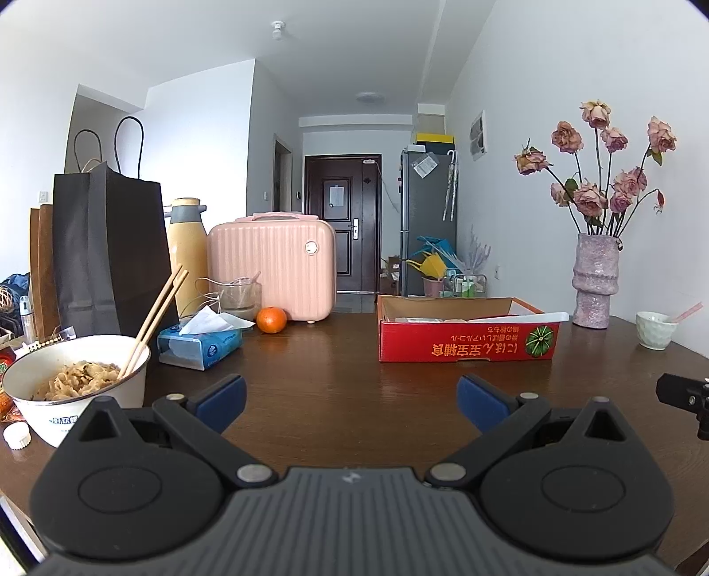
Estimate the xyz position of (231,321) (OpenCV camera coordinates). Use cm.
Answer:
(-22.1, 4.8, 57.5)

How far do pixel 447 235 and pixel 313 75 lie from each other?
7.486 ft

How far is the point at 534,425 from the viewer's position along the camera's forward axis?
0.076 m

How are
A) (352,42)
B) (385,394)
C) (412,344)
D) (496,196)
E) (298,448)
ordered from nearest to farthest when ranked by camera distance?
(298,448) < (385,394) < (412,344) < (496,196) < (352,42)

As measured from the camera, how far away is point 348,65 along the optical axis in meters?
2.829

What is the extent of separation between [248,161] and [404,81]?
1960 millimetres

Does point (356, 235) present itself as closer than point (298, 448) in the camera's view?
No

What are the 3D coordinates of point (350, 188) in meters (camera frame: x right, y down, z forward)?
(-0.040, -1.624, 4.884)

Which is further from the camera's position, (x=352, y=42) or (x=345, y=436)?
(x=352, y=42)

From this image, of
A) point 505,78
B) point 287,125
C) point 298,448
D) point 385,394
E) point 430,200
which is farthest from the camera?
point 287,125

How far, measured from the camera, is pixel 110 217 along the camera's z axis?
1.174 feet

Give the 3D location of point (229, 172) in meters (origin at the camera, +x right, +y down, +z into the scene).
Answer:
(-1.146, -1.141, 2.780)

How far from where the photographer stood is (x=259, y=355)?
1.847 feet

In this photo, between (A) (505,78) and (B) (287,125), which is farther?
(B) (287,125)

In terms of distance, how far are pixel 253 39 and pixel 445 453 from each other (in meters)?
3.212

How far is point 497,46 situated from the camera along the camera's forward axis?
1.581m

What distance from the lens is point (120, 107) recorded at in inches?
99.15

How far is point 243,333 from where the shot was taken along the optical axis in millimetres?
681

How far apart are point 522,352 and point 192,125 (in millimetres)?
3395

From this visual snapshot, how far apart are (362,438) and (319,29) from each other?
299.8 cm

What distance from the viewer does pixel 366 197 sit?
4.893m

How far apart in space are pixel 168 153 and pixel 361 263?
3.218m

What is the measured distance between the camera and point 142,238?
472mm
